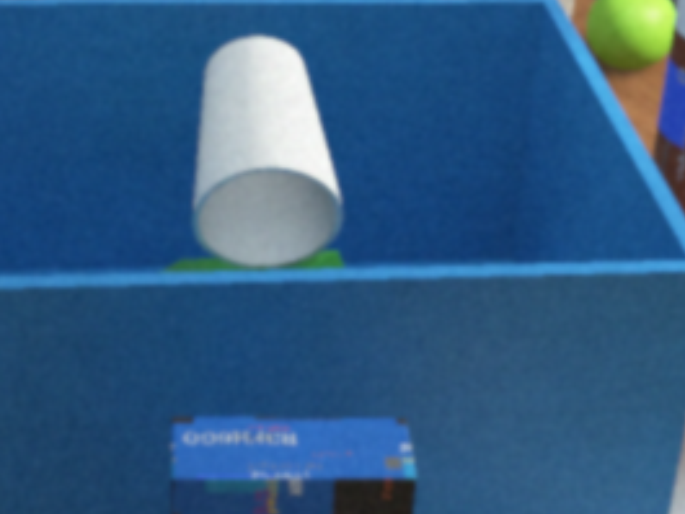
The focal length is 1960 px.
**How far off is the surface at [316, 357] from whoever took this picture?
A: 850 millimetres B: 3313 millimetres C: 1678 millimetres**
A

**Tell me how far it is between the surface at [316, 357] and the surface at [432, 52].
A: 151 millimetres B: 637 millimetres C: 73 millimetres D: 310 millimetres**
D

**Quick one: depth of the surface at [345, 112]?
A: 541 millimetres B: 1120 millimetres**
B

**how far is the surface at [523, 34] from the surface at [663, 489] in real life
A: 687 millimetres B: 308 millimetres C: 460 millimetres D: 1025 millimetres**
B

**Is the surface at [642, 238] less than 380 millimetres out from the lens?
A: Yes B: No**
B

**Pick the nearer of the surface at [523, 34] and the surface at [663, 489].
A: the surface at [663, 489] B: the surface at [523, 34]**
A

**Along the viewing direction, how far away is the surface at [432, 52]?
A: 575 millimetres B: 1109 millimetres**
B

**how about the surface at [16, 207], is it farther than 2000 millimetres from the camera
A: Yes B: No**
B

